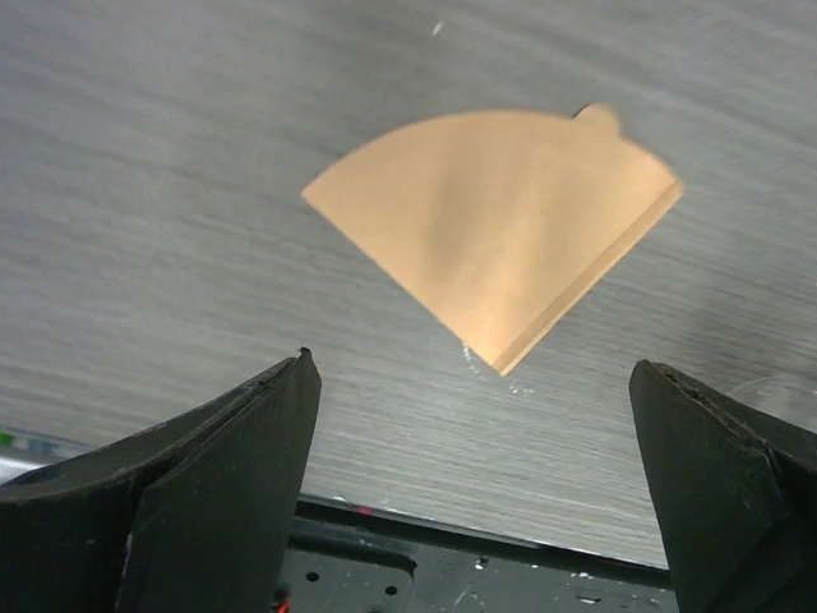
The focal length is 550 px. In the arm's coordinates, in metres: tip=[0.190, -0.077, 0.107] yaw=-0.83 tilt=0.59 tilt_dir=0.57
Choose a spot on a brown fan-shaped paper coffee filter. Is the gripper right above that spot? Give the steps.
Brown fan-shaped paper coffee filter: at (490, 230)
Where the gripper would land: (456, 286)
Error right in the image ≈ 0.014 m
Error up in the image ≈ 0.025 m
Image right, in the arm's axes = (cos(yaw), sin(yaw)) = (cos(-0.83), sin(-0.83)) = (0.675, -0.738)
Image up, in the arm's axes = (-sin(yaw), cos(yaw)) = (0.738, 0.675)
Move = error right * image right + error up * image up = 0.014 * (0.675, -0.738) + 0.025 * (0.738, 0.675) = (0.028, 0.007) m
Goal = tip + move = (0.190, -0.077) + (0.028, 0.007) = (0.218, -0.070) m
Length of the move = sqrt(0.028^2 + 0.007^2) = 0.029 m
Lined up (within 0.02 m)? 0.029 >= 0.02, so no
